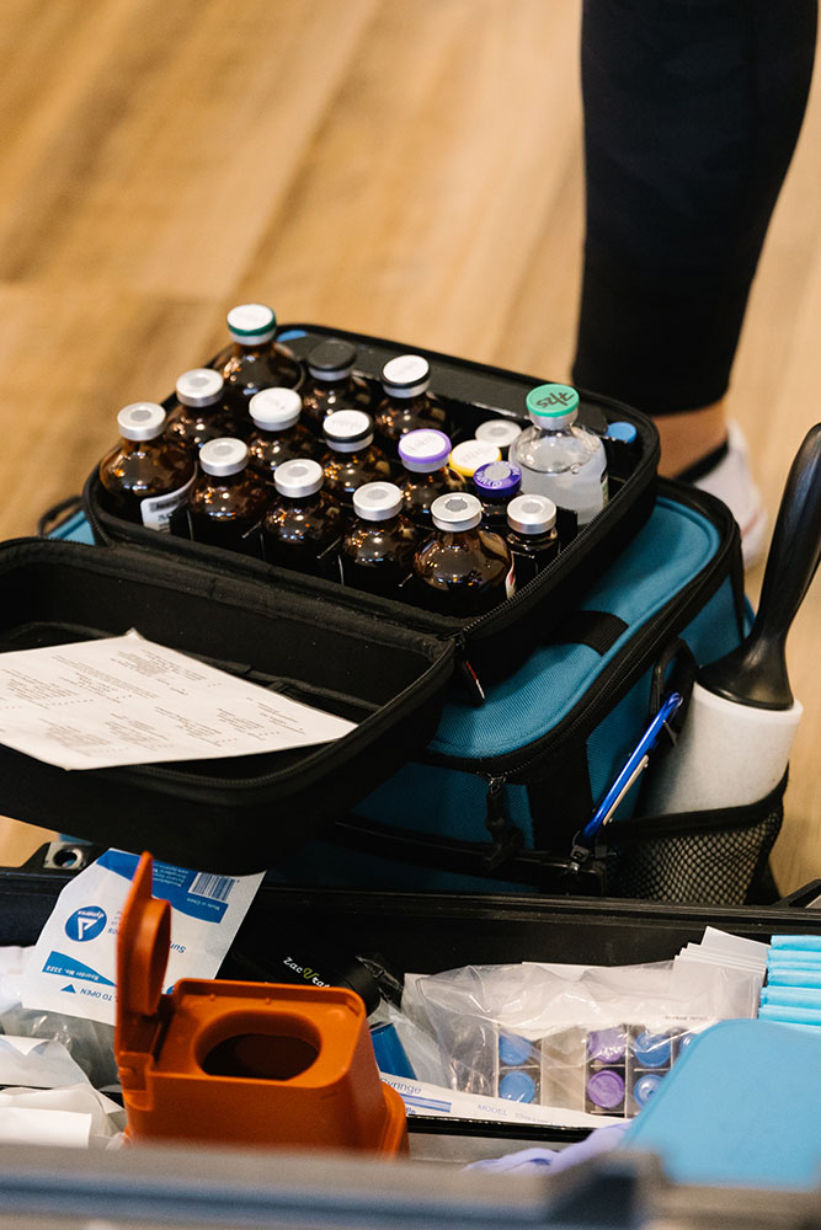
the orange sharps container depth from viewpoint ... 88.8 centimeters
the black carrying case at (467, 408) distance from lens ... 116.0 centimeters
